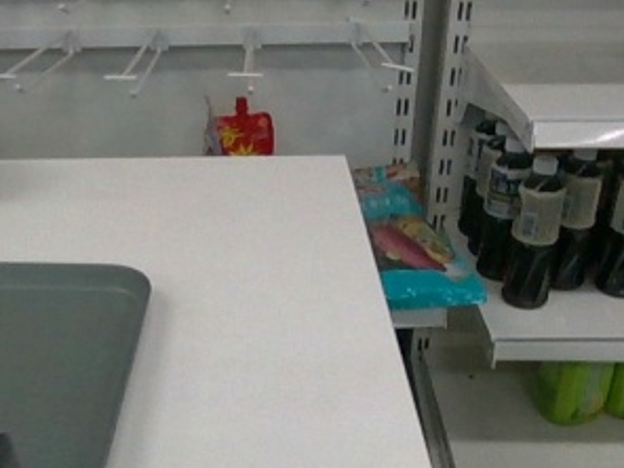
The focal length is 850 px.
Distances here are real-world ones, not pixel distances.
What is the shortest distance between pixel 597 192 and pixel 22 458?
88.4cm

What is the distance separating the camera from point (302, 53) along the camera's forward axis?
1249 mm

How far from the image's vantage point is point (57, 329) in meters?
0.549

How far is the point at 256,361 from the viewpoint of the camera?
531 mm

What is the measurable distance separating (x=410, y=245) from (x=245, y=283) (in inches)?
20.05

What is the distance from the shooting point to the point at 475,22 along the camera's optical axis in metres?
1.244

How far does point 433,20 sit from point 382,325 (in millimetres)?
788

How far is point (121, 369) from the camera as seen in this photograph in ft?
1.671

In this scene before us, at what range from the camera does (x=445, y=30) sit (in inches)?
49.43

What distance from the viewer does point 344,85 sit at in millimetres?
1278

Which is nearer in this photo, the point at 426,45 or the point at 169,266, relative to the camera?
the point at 169,266

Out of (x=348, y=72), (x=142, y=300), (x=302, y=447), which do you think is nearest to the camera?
(x=302, y=447)

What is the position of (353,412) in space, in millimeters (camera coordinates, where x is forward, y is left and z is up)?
(492, -23, -105)

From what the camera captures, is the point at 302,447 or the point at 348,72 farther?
the point at 348,72

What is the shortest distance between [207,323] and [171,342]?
0.032 m

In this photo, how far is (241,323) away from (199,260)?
0.092 meters

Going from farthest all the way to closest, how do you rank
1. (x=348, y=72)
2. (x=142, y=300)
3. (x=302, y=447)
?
(x=348, y=72), (x=142, y=300), (x=302, y=447)

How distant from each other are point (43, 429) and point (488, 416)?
0.985 metres

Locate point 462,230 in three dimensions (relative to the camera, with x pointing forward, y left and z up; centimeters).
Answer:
(132.0, -22.9, 0.4)

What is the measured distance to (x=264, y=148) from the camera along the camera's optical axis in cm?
124.7

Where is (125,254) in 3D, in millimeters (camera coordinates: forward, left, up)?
(650, 147, -16)

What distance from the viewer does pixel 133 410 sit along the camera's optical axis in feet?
1.593

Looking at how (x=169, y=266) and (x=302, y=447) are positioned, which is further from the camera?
(x=169, y=266)
